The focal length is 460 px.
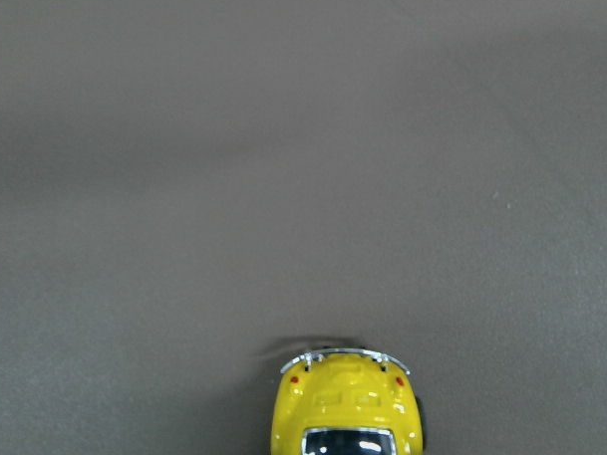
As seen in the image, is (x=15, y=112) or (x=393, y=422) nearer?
(x=393, y=422)

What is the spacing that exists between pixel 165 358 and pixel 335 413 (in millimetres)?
70

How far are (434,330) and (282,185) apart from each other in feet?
0.247

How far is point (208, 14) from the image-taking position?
0.172 metres

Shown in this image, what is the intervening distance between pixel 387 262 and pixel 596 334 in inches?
3.01

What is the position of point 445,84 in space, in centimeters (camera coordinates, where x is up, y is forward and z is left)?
(5.2, 16.6, -5.1)

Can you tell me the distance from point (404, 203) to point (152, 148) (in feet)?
0.312

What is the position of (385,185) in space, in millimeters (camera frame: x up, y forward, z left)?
(15, 166, -30)

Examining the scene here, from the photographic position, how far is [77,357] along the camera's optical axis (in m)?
0.172

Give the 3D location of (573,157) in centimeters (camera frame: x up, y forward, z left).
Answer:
(2.5, 16.2, -9.5)

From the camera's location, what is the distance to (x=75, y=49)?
0.576 ft

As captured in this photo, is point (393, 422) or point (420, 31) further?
point (420, 31)

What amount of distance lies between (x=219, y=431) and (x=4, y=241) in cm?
10.9

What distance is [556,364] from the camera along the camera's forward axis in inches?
6.30

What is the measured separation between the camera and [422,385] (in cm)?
16.3

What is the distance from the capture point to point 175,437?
0.169m

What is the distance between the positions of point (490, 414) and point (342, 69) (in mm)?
135

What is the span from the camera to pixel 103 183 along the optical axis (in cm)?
17.3

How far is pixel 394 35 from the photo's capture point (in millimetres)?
167

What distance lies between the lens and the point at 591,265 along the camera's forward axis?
160mm
